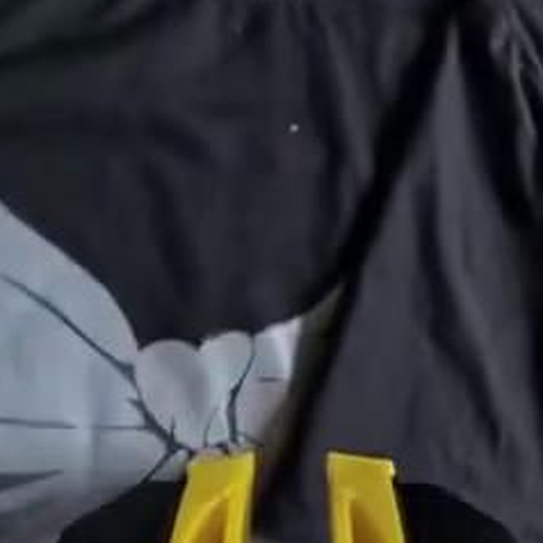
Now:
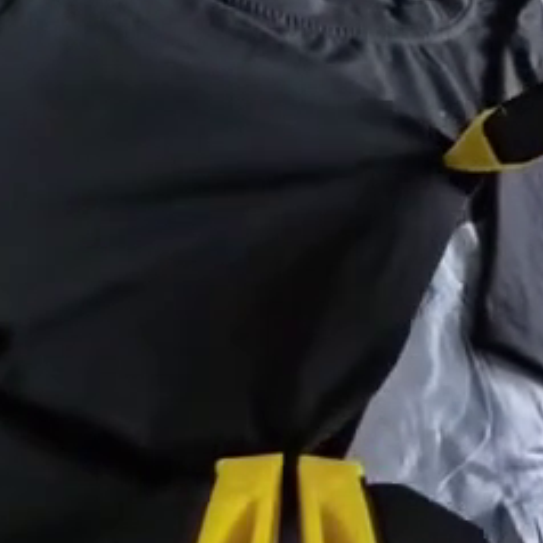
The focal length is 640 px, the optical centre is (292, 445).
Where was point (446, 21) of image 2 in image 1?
out of view
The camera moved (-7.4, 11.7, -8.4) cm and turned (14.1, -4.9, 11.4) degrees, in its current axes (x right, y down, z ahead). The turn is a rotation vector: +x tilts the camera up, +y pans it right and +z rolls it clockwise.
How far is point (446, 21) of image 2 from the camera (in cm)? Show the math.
Match in image 1: out of view, so can't triangulate
Depth ~ 32.6 cm
